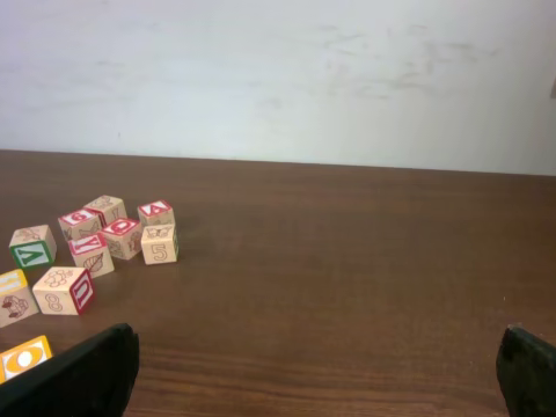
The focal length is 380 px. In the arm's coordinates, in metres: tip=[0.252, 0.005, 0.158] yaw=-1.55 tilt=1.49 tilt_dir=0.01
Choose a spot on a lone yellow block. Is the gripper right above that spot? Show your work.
Lone yellow block: pixel (22, 358)
Going straight down, the gripper lands: below the image
Offset right in the image: about -0.199 m
Offset up in the image: about 0.107 m
Image right, in the arm's axes = (cos(yaw), sin(yaw)) = (cos(-1.55), sin(-1.55)) = (0.021, -1.000)
Image up, in the arm's axes = (-sin(yaw), cos(yaw)) = (1.000, 0.021)
Move = offset right * image right + offset up * image up = -0.199 * (0.021, -1.000) + 0.107 * (1.000, 0.021) = (0.103, 0.201) m
New position = tip + move = (0.252, 0.005) + (0.103, 0.201) = (0.355, 0.206) m
Length of the move = sqrt(0.103^2 + 0.201^2) = 0.226 m
Lined up (within 0.02 m)? 0.226 >= 0.02, so no
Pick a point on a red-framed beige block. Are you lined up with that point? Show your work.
Red-framed beige block: pixel (66, 291)
Going straight down, the gripper lands: below the image
Offset right in the image: about -0.209 m
Offset up in the image: about 0.175 m
Image right, in the arm's axes = (cos(yaw), sin(yaw)) = (cos(-1.55), sin(-1.55)) = (0.021, -1.000)
Image up, in the arm's axes = (-sin(yaw), cos(yaw)) = (1.000, 0.021)
Move = offset right * image right + offset up * image up = -0.209 * (0.021, -1.000) + 0.175 * (1.000, 0.021) = (0.171, 0.213) m
New position = tip + move = (0.252, 0.005) + (0.171, 0.213) = (0.423, 0.218) m
Length of the move = sqrt(0.171^2 + 0.213^2) = 0.273 m
Lined up (within 0.02 m)? 0.273 >= 0.02, so no
